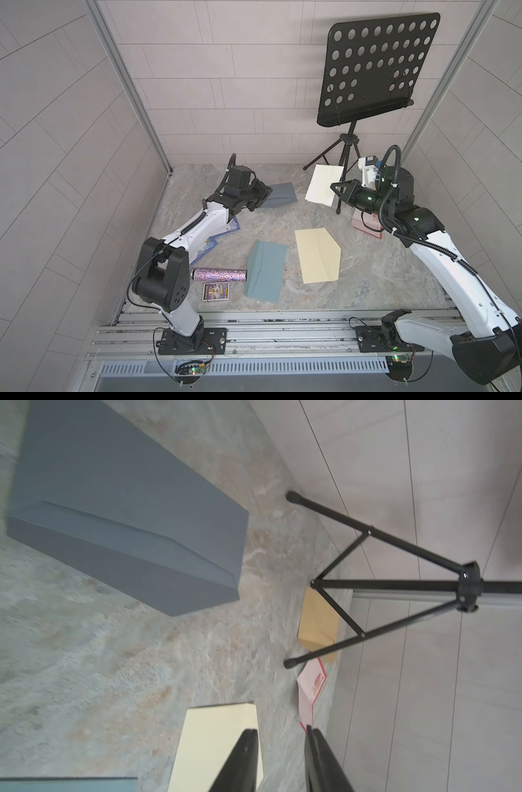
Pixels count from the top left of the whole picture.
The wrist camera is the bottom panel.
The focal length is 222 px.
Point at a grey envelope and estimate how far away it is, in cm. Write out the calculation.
Position in the image: (128, 513)
Edge pixels: (96, 578), (160, 445)
Span in the image = sqrt((160 - 96)^2 + (578 - 445)^2) = 148 px
Actual span: about 13.8 cm
Depth = focal length * actual span / span in the image = 222 * 13.8 / 148 = 20.7 cm
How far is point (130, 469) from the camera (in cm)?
20.6
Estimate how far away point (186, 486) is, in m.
0.25
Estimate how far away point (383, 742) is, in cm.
64.1
